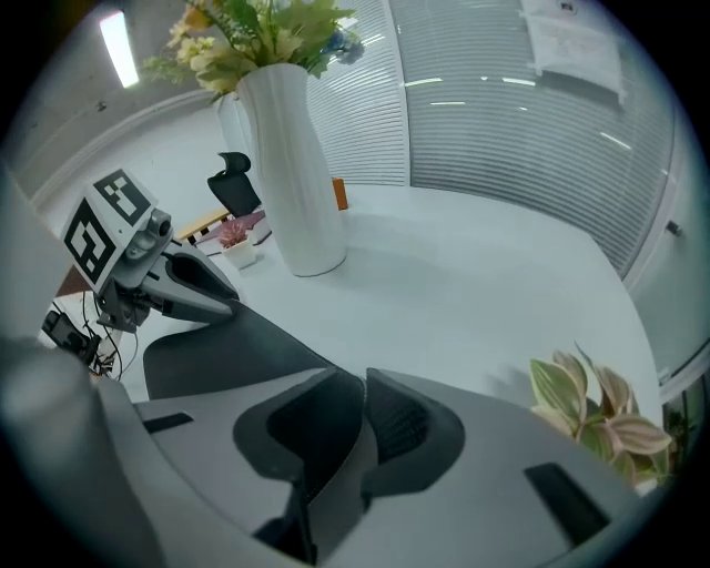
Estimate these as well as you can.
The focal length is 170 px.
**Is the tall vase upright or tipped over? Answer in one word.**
Upright

**So how far away from us is the spot at pixel (318, 156) in this picture (cm)?**
The depth is 15cm.

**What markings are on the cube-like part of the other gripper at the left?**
It has square black-and-white markers on its faces.

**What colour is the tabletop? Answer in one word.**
White

